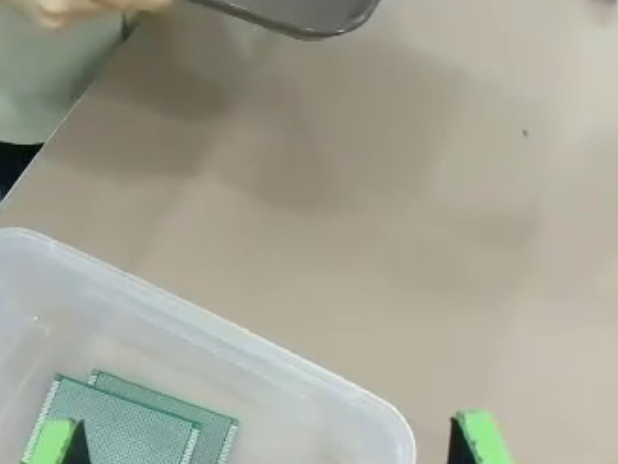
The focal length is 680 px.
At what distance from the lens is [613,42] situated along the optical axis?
0.745m

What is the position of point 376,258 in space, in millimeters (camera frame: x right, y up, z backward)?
(57, -22, -571)

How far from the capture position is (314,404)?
450 millimetres

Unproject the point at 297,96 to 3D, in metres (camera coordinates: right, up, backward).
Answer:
(-0.010, 0.130, -0.644)

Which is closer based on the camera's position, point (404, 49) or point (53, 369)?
point (53, 369)

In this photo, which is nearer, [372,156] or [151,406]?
[151,406]

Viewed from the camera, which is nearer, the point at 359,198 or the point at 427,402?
the point at 427,402

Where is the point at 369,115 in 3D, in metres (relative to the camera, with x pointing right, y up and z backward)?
(0.058, 0.112, -0.643)

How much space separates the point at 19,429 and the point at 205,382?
149 mm

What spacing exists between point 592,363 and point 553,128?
0.250 meters

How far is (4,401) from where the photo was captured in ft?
1.558

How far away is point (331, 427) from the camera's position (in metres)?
0.467

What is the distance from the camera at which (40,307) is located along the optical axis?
50.7cm

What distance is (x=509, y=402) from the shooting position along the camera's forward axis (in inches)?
20.57

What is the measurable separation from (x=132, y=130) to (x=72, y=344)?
0.691 feet

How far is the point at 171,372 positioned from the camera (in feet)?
1.653

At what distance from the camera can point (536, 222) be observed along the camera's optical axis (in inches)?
23.91

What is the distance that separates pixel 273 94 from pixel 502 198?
23.9 centimetres

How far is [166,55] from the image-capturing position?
65.4 cm

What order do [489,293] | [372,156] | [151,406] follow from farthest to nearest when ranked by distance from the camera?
[372,156], [489,293], [151,406]

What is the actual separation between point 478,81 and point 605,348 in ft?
0.986

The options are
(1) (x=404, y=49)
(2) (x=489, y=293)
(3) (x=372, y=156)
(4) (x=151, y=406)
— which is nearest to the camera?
(4) (x=151, y=406)

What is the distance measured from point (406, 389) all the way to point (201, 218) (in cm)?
22.2
